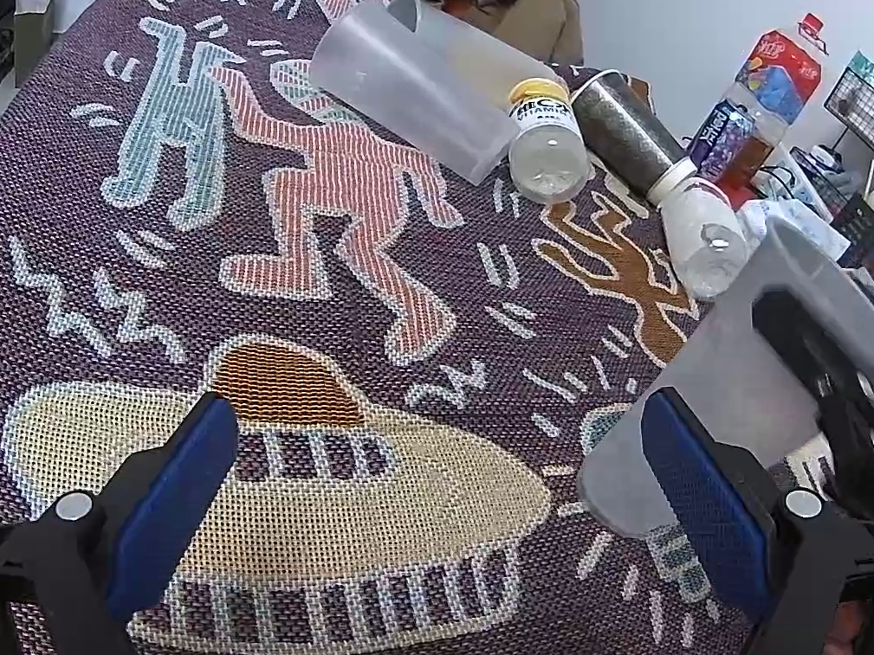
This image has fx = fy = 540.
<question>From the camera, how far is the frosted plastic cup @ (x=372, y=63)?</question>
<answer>14.8 in</answer>
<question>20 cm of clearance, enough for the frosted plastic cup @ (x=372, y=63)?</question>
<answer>yes</answer>
